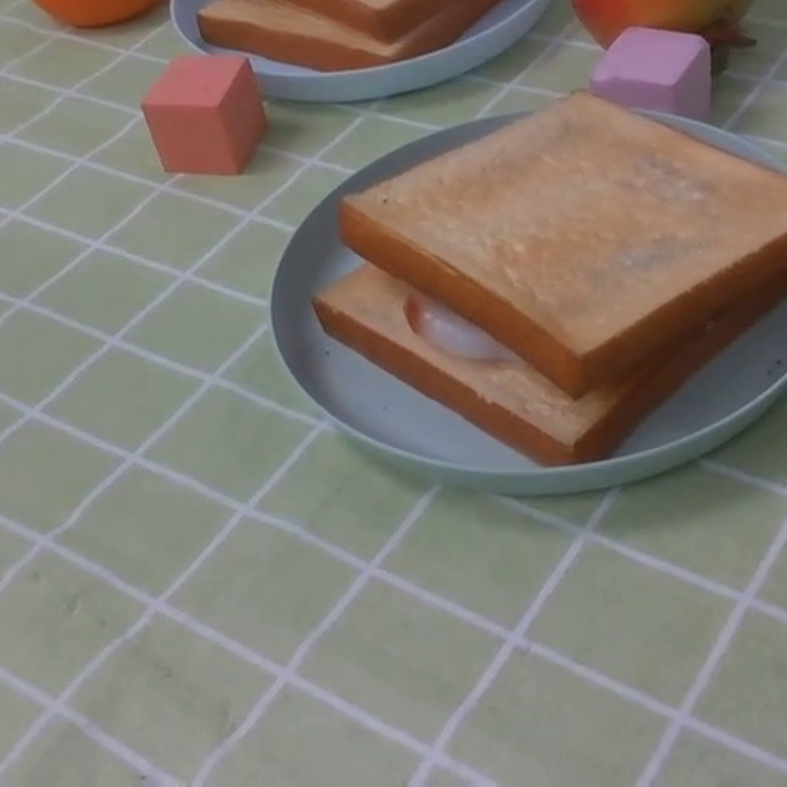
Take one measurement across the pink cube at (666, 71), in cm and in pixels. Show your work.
True size ≈ 4.2 cm
Edges: (600, 60), (710, 79)
Size in pixels = sqrt((710 - 600)^2 + (79 - 60)^2) = 112 px
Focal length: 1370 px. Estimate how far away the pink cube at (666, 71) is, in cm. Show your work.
Distance from the camera = focal length * true size / size in pixels = 1370 * 4.2 / 112 = 51.4 cm
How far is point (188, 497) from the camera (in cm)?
43.0
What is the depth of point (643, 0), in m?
0.535
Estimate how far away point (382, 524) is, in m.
0.407
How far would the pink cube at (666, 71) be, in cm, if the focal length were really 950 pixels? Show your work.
Distance from the camera = focal length * true size / size in pixels = 950 * 4.2 / 112 = 35.6 cm
